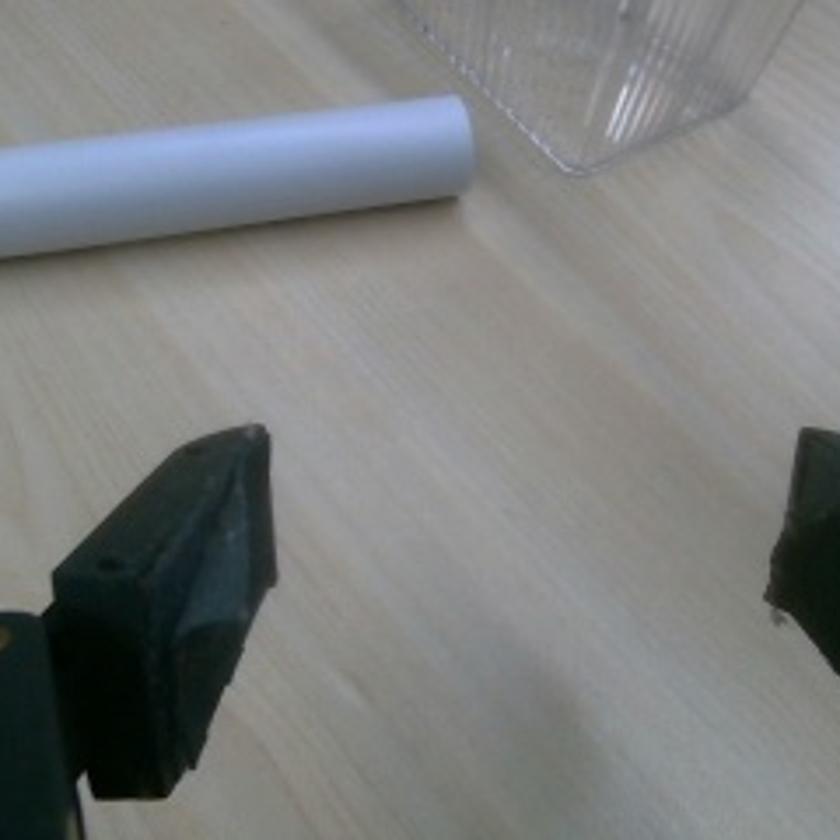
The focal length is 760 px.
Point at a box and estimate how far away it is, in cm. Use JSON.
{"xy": [600, 71], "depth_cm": 19.0}
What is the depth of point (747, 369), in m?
0.197
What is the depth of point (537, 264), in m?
0.205
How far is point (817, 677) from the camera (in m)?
0.160
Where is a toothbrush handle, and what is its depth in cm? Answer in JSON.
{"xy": [152, 180], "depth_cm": 17.8}
